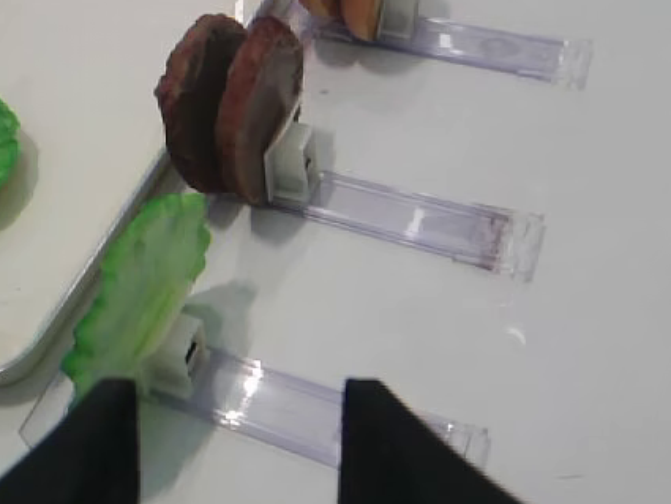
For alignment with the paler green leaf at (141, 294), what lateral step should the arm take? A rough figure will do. left: 4 cm
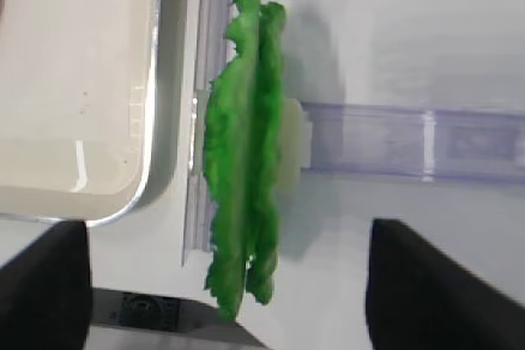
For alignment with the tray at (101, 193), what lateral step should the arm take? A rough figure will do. left: 6 cm
